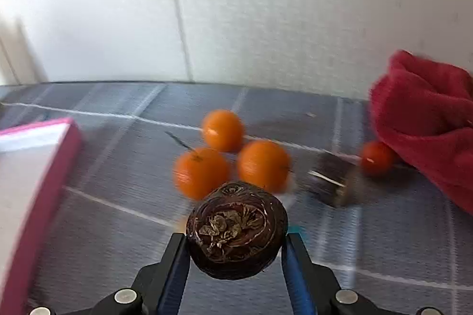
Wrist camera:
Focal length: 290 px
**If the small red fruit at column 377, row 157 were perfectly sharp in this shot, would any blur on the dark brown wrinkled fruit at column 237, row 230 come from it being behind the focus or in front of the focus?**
in front of the focus

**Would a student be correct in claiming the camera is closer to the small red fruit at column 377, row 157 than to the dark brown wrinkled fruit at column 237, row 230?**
no

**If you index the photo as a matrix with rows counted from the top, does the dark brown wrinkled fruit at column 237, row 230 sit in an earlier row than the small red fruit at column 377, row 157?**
no

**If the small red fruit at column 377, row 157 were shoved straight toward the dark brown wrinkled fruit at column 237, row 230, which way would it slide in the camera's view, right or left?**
left

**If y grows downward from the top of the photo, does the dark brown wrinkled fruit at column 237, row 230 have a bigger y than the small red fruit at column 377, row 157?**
yes

